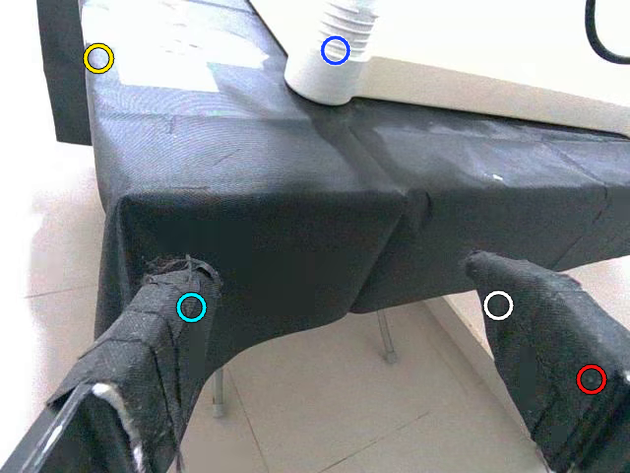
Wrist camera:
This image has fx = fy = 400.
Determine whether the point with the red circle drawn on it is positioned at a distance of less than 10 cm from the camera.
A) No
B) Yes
B

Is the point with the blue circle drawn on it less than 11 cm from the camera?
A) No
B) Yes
A

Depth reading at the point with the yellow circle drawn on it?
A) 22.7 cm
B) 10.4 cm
A

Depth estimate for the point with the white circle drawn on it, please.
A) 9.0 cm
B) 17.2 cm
A

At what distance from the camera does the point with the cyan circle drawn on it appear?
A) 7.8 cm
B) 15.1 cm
A

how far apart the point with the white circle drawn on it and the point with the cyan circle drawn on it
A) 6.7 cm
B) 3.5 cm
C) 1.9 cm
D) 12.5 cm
A

